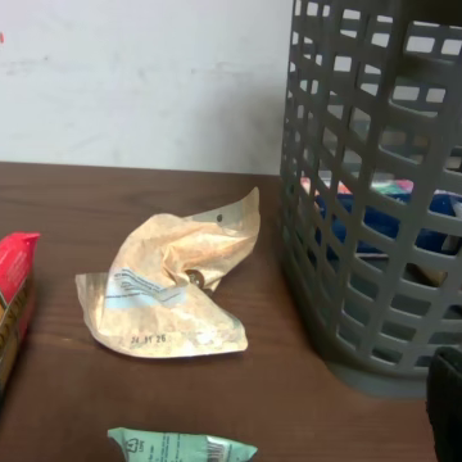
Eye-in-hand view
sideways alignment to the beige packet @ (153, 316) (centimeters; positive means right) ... -3
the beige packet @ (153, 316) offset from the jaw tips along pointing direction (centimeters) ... 17
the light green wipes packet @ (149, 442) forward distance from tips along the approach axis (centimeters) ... 8
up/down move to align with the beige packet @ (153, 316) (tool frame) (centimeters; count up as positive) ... -11
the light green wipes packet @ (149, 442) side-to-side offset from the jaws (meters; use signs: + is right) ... -0.02
